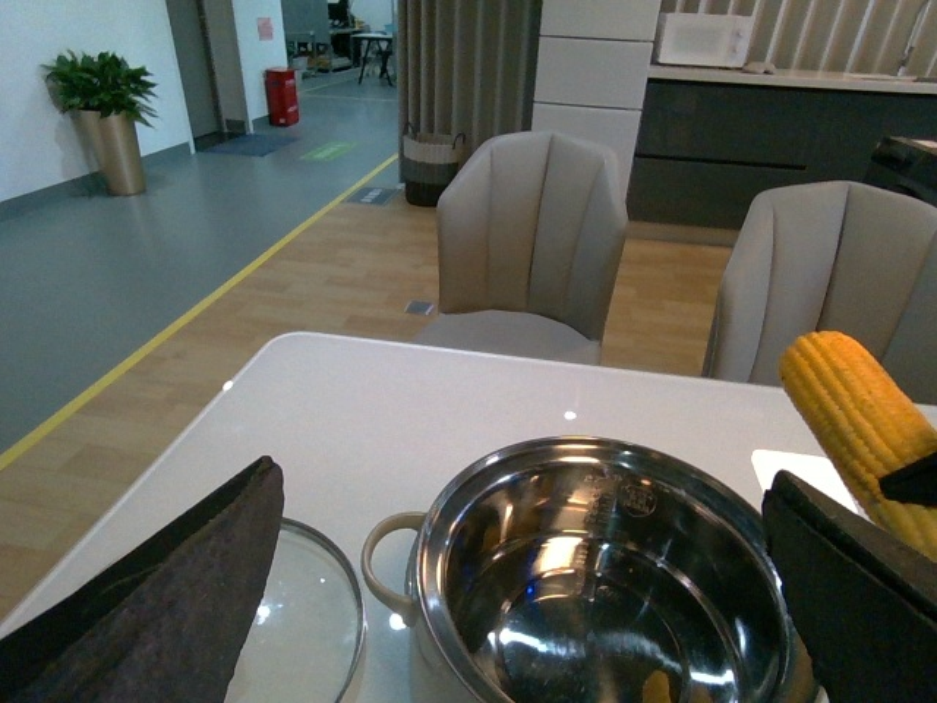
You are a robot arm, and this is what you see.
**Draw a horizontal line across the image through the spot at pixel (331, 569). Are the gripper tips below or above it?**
Above.

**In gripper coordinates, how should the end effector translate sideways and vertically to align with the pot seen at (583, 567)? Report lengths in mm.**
82 mm right, 300 mm down.

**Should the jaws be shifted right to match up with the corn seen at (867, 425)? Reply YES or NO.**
YES.

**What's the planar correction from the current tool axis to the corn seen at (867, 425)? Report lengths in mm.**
176 mm right, 90 mm down.

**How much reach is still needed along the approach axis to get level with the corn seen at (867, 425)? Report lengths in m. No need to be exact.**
0.14 m.

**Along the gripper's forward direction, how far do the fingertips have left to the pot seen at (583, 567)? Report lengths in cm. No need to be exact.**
24 cm.

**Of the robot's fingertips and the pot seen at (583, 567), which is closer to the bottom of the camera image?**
The pot seen at (583, 567).

